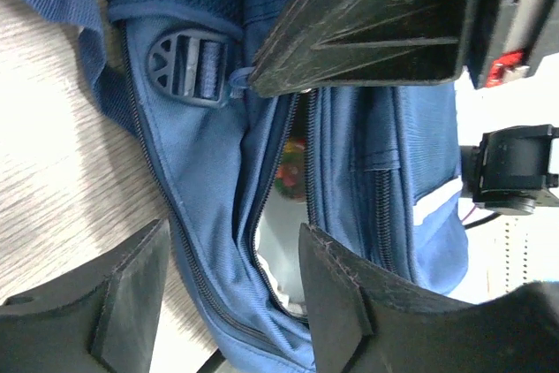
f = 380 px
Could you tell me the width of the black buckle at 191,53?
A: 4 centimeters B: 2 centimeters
A
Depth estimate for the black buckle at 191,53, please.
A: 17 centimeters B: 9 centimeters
A
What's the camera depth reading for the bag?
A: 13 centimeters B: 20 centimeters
B
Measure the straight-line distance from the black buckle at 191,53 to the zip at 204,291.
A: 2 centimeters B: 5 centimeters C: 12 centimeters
C
